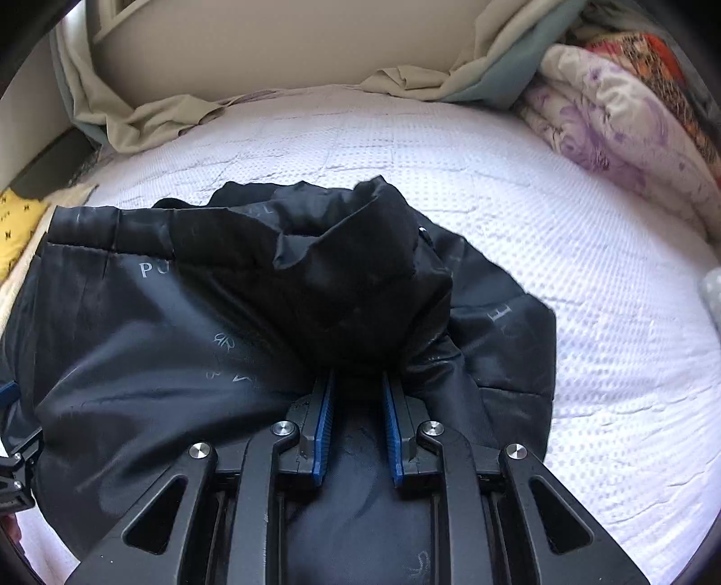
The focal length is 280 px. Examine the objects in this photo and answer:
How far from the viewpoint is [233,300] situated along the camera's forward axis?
111mm

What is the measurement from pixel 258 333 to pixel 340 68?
74.7 cm

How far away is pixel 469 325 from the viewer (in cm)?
11.4

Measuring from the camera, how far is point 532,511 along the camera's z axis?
4.0 cm

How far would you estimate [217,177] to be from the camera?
304 mm

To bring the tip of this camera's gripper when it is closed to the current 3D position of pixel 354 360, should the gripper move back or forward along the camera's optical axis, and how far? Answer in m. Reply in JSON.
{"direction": "back", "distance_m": 0.020}

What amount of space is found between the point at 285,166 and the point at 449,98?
1.237 feet

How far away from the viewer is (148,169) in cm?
37.9

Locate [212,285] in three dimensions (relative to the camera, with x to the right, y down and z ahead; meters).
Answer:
(-0.064, -0.010, 0.111)

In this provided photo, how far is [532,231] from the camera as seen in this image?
0.630 ft

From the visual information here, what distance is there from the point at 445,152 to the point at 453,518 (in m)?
0.34

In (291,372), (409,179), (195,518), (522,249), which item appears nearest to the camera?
(195,518)

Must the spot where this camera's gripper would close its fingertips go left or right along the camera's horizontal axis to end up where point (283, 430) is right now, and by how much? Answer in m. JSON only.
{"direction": "left", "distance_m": 0.022}

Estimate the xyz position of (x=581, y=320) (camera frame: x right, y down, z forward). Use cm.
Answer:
(15.3, 0.9, 14.3)

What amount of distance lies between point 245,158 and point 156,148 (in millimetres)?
388

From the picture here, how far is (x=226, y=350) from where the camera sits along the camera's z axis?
0.11 meters

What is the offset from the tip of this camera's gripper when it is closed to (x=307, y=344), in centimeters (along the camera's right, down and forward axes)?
(-2.1, -2.1, -1.9)

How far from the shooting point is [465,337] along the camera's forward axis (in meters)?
0.11

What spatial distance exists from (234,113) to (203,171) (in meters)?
0.33

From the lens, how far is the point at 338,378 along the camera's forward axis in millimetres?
113

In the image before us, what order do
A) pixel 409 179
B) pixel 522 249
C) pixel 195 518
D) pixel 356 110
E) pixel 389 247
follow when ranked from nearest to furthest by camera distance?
pixel 195 518, pixel 389 247, pixel 522 249, pixel 409 179, pixel 356 110

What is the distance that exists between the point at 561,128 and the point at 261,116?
1.819 feet

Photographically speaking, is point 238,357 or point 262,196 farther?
point 262,196

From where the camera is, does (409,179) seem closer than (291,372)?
No

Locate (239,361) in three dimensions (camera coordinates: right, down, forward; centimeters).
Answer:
(-4.9, 2.2, 10.7)

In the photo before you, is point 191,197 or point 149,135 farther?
point 149,135

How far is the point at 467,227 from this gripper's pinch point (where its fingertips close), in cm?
14.7
